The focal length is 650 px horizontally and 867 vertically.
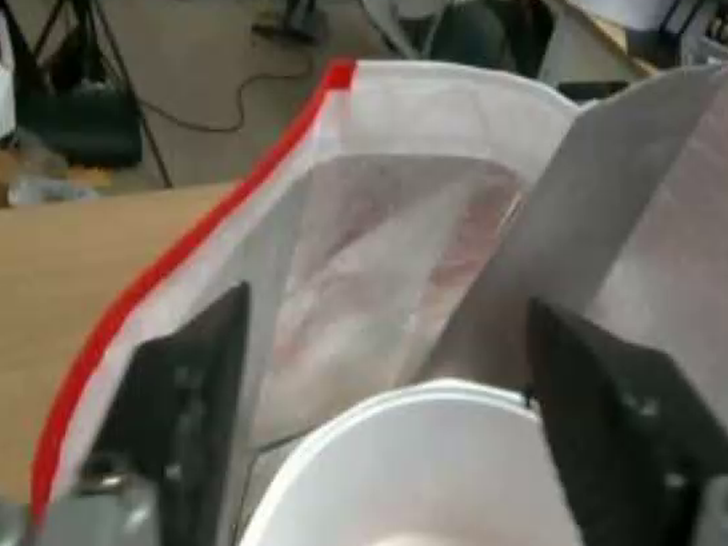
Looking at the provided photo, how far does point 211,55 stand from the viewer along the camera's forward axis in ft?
8.381

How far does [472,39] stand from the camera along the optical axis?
1706 mm

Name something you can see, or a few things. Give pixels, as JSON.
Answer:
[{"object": "white round bowl", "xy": [443, 533]}]

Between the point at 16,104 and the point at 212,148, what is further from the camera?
the point at 212,148

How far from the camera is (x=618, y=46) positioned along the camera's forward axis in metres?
1.193

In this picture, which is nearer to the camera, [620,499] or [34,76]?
[620,499]

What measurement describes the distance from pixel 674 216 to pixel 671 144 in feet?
0.091

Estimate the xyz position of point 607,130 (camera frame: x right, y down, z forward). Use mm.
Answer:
(95, -42, 260)

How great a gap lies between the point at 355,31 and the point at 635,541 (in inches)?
120.77

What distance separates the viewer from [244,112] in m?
2.364

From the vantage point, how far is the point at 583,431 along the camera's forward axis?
4.12 inches

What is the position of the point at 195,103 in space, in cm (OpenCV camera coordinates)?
(-59.8, -44.9, 230.8)

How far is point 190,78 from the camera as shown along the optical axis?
2401 mm

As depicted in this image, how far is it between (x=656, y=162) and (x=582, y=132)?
62mm

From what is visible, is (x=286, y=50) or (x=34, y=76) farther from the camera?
(x=286, y=50)

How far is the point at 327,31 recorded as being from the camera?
2959 mm

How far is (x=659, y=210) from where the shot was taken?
30.8cm

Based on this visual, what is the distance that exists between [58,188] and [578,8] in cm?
118.4
